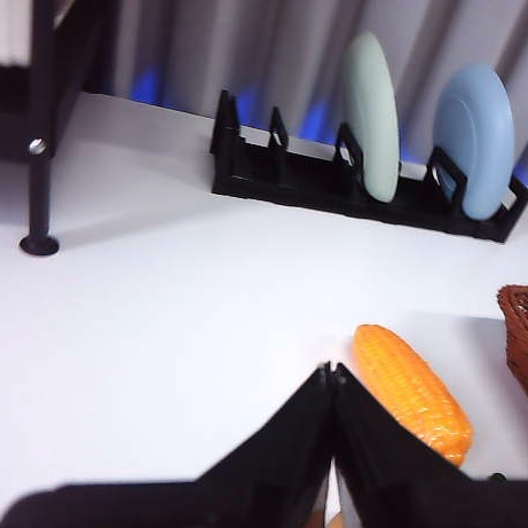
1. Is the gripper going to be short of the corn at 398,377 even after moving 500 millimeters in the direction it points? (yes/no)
No
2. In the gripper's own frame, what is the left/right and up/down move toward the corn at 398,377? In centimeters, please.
4.8 centimeters right, then 12.7 centimeters down
